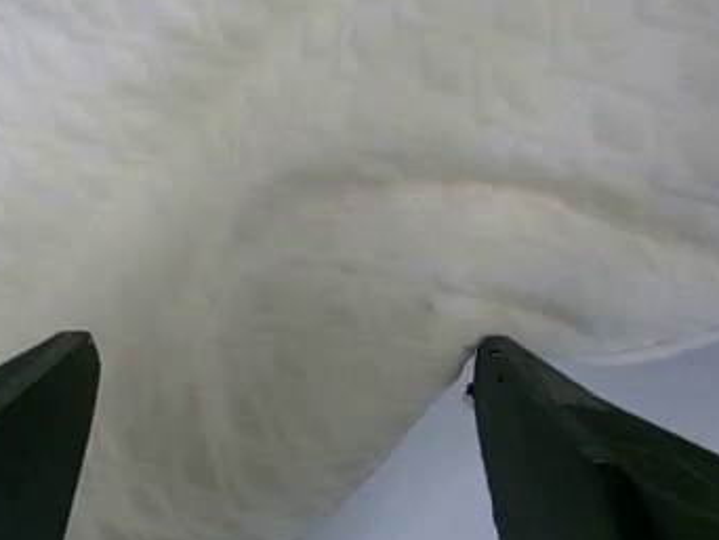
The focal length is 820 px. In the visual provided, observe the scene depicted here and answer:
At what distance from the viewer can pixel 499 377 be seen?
0.419 ft

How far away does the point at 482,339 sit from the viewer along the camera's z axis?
148 mm

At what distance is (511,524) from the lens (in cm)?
11.4

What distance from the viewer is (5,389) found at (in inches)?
4.33

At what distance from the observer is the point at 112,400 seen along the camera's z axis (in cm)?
17.7
